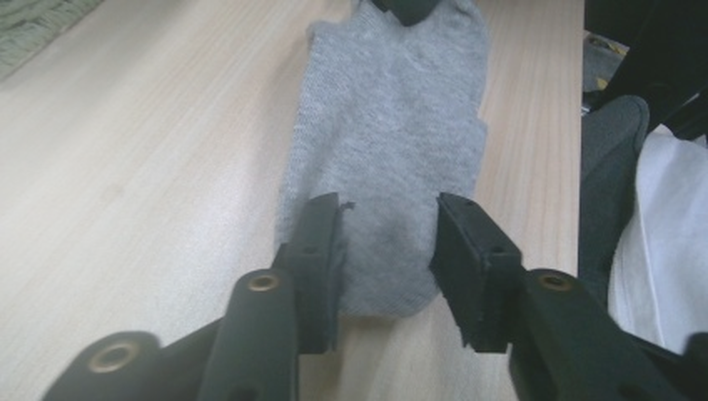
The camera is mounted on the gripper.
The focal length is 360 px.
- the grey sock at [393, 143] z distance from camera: 12.0 cm
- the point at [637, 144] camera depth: 23.3 cm
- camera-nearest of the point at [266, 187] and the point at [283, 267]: The point at [283, 267]
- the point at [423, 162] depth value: 11.6 cm
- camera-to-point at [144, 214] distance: 10.6 cm
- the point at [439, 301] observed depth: 9.9 cm
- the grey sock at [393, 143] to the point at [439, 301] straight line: 5.2 cm
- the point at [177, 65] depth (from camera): 13.2 cm
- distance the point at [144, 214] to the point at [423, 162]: 8.6 cm
